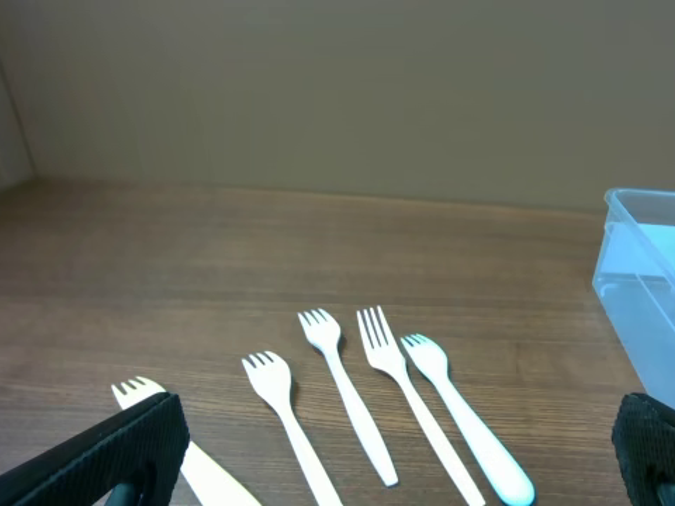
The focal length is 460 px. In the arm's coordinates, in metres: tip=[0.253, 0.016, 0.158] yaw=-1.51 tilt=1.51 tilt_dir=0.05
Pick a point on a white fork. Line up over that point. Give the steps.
White fork: pixel (383, 353)
Going straight down, the gripper lands: below the picture
Gap right in the picture ≈ -0.006 m
Gap up in the picture ≈ 0.202 m
Picture right, in the arm's axes = (cos(yaw), sin(yaw)) = (cos(-1.51), sin(-1.51)) = (0.061, -0.998)
Picture up, in the arm's axes = (-sin(yaw), cos(yaw)) = (0.998, 0.061)
Move = gap right × picture right + gap up × picture up = -0.006 × (0.061, -0.998) + 0.202 × (0.998, 0.061) = (0.201, 0.018) m
New position = tip + move = (0.253, 0.016) + (0.201, 0.018) = (0.454, 0.034) m
Length of the move = √(0.201² + 0.018²) = 0.202 m
Lined up before moving (within 0.02 m)? 0.202 ≥ 0.02, so no
